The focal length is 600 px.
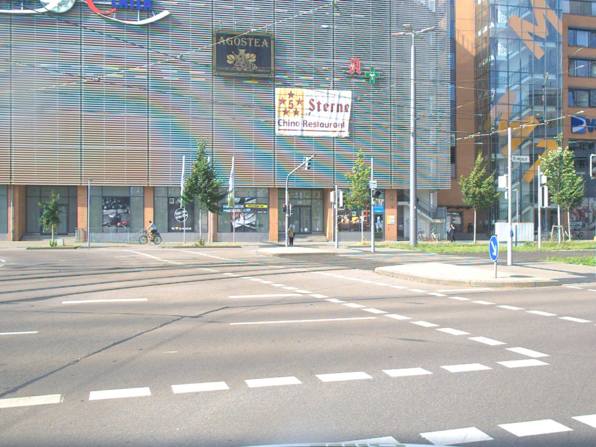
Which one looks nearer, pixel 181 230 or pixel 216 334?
pixel 216 334

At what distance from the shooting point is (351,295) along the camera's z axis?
11809 mm

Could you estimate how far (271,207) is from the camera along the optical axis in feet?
177

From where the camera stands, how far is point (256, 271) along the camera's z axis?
17623mm

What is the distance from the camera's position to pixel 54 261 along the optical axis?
23.7 m

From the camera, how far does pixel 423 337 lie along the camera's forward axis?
7.71 metres

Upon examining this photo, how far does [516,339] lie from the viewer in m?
7.63

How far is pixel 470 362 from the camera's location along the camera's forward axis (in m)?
6.38

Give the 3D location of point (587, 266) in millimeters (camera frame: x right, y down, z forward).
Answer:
(8933, 1268, 18199)

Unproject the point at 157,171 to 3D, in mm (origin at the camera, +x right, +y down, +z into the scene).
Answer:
(-11930, -4263, 51837)

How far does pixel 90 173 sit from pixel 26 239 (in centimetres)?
749

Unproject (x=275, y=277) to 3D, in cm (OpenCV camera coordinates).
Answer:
(-57, 132, 1548)

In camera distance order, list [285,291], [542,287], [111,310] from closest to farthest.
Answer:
[111,310]
[285,291]
[542,287]

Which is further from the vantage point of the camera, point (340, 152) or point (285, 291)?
point (340, 152)

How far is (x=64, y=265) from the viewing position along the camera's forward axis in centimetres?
2133

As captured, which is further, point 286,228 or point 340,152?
point 340,152

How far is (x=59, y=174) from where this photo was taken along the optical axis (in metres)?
50.5

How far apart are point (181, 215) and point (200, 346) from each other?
4648 centimetres

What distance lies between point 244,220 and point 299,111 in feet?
34.2

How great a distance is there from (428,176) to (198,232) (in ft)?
70.6

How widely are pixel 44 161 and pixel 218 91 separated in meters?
15.3

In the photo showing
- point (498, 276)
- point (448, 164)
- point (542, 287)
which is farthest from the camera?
point (448, 164)

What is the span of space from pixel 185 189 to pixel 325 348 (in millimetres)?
44531
